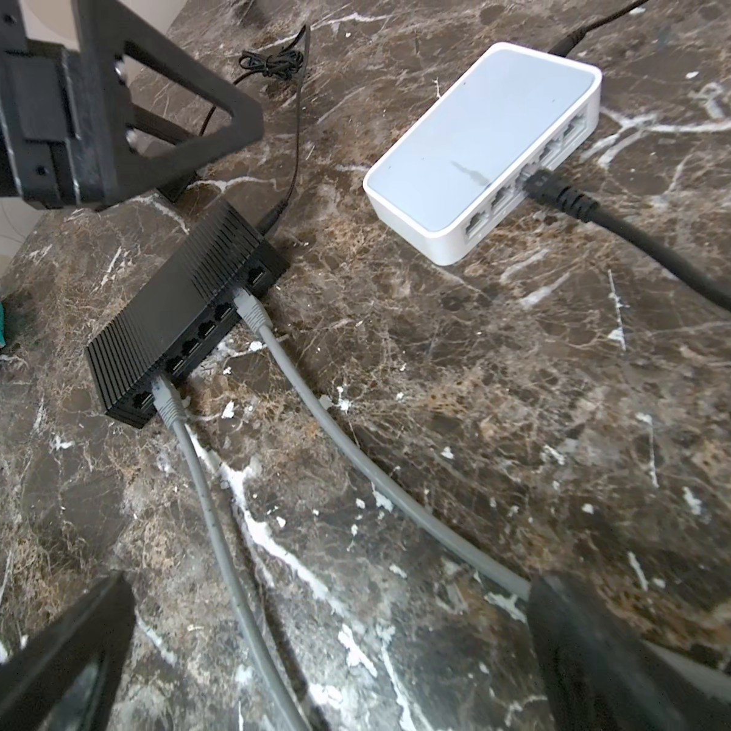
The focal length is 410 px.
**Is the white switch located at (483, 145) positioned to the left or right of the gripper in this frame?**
right

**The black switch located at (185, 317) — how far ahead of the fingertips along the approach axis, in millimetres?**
~173 millimetres

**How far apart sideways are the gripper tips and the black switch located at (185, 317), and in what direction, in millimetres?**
left 87 millimetres

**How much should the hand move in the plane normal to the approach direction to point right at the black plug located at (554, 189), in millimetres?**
right 98 millimetres, up 70 millimetres

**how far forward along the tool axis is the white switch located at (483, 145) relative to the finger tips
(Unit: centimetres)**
~15.8 centimetres

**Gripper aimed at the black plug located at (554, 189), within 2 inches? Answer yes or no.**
no

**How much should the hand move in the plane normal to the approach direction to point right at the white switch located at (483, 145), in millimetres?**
right 75 millimetres, up 86 millimetres

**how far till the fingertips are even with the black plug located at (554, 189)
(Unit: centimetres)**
~12.8 centimetres

